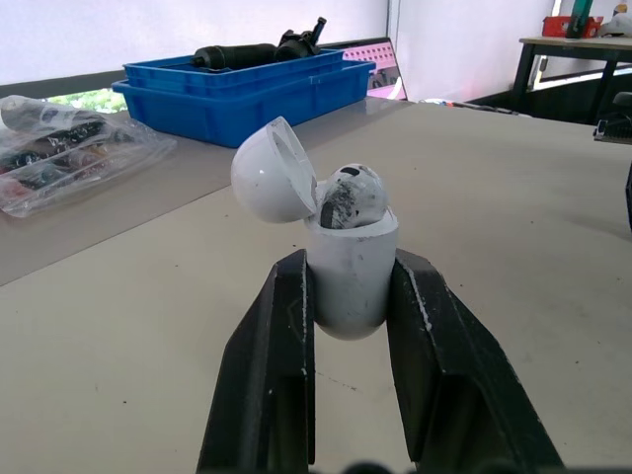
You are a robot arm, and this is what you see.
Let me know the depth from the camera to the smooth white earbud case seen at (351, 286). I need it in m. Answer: ~0.080 meters.
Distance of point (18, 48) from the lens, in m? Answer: ~0.631 meters.
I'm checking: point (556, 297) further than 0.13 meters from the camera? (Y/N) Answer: Y.
